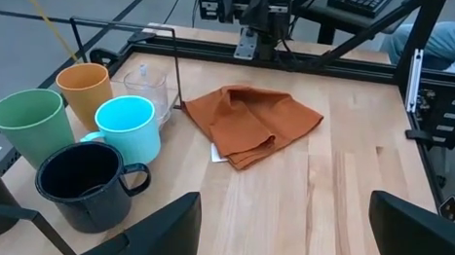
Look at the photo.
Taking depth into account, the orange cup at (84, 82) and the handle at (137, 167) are 8.7 inches apart.
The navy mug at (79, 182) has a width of 4.8 inches.
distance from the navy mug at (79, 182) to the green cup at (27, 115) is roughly 4.9 inches
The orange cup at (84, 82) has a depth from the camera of 21.3 inches.
